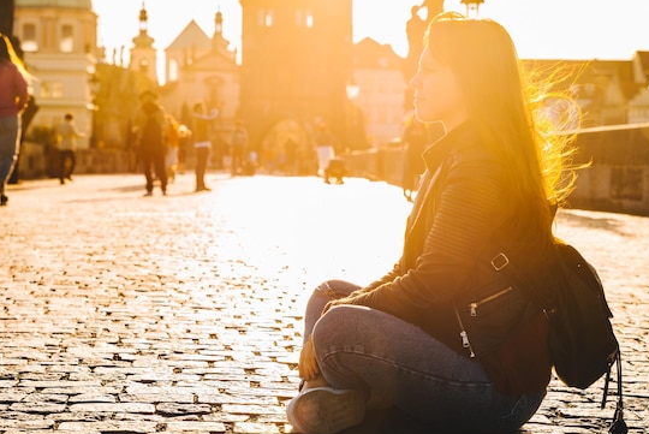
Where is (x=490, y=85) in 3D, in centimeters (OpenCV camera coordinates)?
(49, -38, 298)

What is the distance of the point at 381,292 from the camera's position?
121 inches

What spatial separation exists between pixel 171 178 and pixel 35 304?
24.3m

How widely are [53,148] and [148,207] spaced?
18.7m

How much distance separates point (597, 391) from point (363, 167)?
3838 cm

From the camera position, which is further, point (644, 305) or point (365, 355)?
point (644, 305)

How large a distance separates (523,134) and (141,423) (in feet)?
5.05

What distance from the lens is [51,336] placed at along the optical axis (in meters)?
4.86

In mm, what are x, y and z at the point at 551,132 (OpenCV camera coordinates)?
(714, -265, 3215)

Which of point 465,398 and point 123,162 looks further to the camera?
point 123,162

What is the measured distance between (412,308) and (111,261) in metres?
5.49

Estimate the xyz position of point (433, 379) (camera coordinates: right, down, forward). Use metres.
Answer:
(0.32, 0.48, 3.04)

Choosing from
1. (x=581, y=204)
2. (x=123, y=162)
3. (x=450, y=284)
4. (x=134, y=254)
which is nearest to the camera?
(x=450, y=284)

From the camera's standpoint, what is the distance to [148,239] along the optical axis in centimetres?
1003

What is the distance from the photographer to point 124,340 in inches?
189

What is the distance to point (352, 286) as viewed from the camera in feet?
11.7

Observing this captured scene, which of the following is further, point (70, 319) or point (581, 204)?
point (581, 204)

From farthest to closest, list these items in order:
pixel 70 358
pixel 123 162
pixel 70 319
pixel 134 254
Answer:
pixel 123 162
pixel 134 254
pixel 70 319
pixel 70 358

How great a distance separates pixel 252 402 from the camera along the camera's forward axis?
12.0 ft

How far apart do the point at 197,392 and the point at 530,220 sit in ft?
4.97

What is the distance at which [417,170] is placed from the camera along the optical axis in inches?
712

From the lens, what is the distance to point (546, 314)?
9.84 ft

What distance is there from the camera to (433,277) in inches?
114
